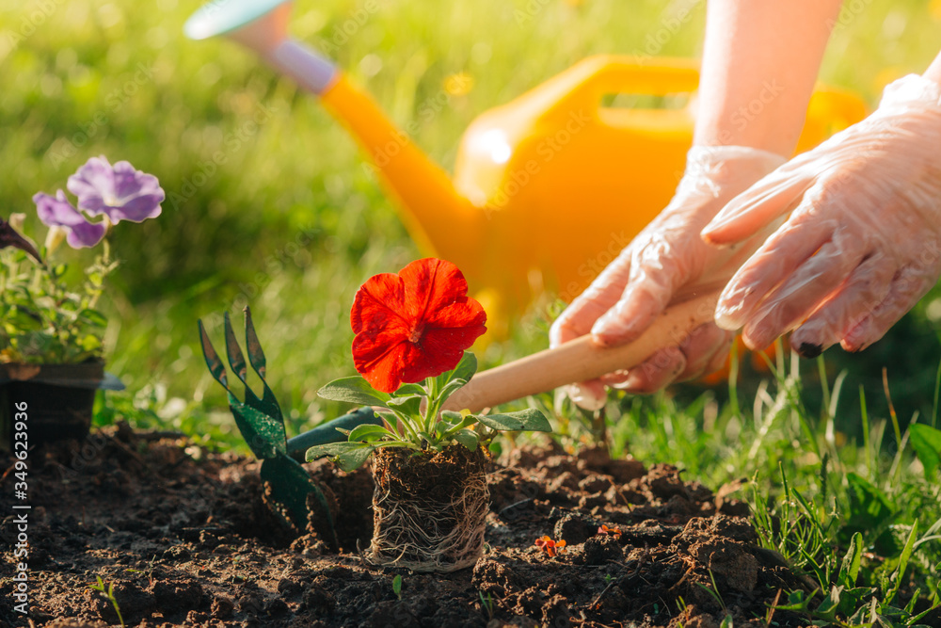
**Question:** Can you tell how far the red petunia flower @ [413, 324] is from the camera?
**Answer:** 18.6 in

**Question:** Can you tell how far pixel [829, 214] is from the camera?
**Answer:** 22.6 in

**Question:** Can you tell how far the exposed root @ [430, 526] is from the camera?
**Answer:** 19.8 in

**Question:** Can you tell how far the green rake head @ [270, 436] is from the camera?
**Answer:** 21.4 in

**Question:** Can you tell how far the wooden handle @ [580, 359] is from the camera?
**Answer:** 23.2 in

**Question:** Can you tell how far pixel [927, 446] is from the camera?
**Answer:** 23.0 in

